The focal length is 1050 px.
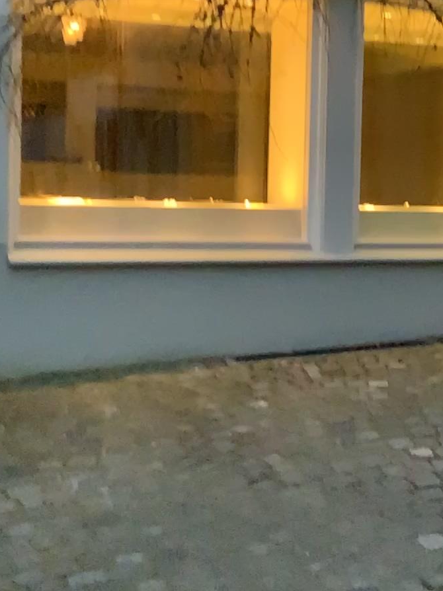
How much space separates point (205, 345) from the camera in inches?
195

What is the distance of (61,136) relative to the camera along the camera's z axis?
4.97 m

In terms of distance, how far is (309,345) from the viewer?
197 inches

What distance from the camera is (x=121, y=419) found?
409cm

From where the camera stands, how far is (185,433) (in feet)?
12.8

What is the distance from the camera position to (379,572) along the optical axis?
2.81 meters

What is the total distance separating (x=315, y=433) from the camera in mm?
3893

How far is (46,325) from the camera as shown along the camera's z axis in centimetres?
487
